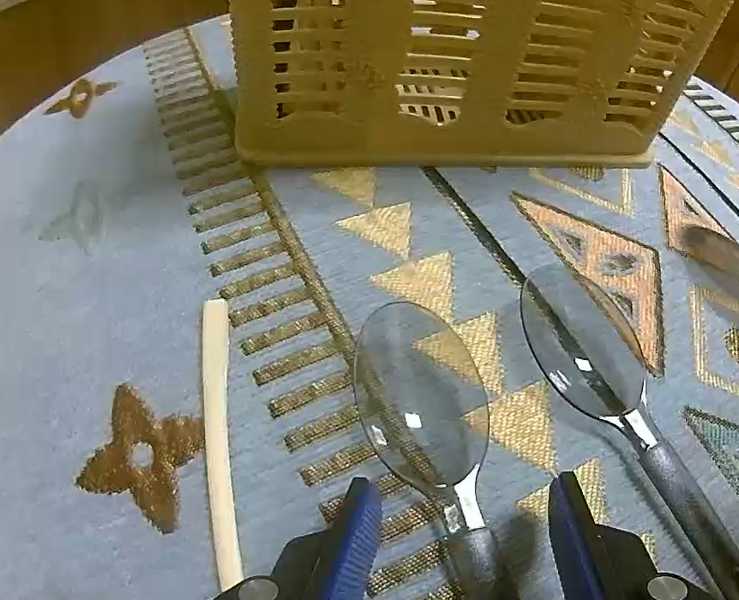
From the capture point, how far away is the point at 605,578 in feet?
0.236

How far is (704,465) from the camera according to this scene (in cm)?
13.1

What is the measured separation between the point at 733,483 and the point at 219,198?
0.660 feet

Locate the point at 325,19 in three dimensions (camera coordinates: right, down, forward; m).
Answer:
(-0.018, -0.090, 0.152)

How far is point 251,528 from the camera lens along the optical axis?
0.400ft

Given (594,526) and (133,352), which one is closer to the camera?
(594,526)

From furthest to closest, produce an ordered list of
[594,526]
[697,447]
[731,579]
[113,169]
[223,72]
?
[223,72], [113,169], [697,447], [731,579], [594,526]

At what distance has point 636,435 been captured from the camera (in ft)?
0.451

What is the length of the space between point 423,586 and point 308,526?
0.106 ft

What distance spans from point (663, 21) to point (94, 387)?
22.7cm

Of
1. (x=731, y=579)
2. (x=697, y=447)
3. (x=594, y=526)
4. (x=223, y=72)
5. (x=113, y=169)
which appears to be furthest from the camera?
(x=223, y=72)

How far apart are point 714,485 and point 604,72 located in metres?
0.152

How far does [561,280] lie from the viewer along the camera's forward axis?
0.171 m

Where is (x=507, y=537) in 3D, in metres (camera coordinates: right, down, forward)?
(0.034, 0.060, 0.121)

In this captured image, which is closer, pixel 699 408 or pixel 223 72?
pixel 699 408

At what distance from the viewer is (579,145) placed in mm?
202

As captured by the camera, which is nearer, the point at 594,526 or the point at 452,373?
the point at 594,526

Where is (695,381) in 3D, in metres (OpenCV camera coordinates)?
(0.107, 0.025, 0.149)

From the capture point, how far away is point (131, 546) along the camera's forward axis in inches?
4.62

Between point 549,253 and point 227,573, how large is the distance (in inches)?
5.68

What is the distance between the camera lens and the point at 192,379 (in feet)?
0.478

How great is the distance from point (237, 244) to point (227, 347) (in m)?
0.040

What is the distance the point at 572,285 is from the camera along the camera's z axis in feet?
0.556
